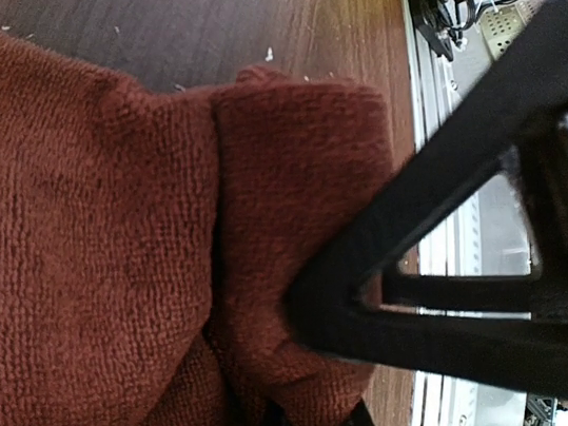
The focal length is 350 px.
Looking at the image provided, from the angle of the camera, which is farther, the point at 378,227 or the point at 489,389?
the point at 489,389

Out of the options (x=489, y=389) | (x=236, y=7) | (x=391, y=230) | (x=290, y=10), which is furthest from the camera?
(x=489, y=389)

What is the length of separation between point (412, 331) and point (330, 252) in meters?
0.022

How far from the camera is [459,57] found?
33.0 cm

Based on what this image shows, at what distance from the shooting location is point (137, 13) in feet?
0.276

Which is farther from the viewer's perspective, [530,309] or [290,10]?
[290,10]

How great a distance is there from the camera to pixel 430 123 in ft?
0.751

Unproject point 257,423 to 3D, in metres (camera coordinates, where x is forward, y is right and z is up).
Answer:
(0.080, -0.008, -0.054)

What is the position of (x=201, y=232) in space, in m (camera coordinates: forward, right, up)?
(0.068, -0.016, -0.004)

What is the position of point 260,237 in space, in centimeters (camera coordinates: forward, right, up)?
(7.2, -0.5, -0.5)

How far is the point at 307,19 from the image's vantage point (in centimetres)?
14.1

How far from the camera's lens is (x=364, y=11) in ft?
0.601

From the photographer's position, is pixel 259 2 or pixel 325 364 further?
pixel 259 2

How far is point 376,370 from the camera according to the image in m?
0.145

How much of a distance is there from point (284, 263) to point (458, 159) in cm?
4.0

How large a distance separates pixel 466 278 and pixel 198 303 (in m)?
0.073

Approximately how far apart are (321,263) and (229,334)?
0.027 metres

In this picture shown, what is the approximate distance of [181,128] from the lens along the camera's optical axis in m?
0.066

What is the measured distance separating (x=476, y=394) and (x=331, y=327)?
0.890ft

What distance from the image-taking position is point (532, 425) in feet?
2.024

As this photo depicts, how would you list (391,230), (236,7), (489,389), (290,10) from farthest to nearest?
(489,389), (290,10), (236,7), (391,230)

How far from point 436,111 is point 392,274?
0.626ft

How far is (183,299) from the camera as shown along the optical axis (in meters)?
0.066
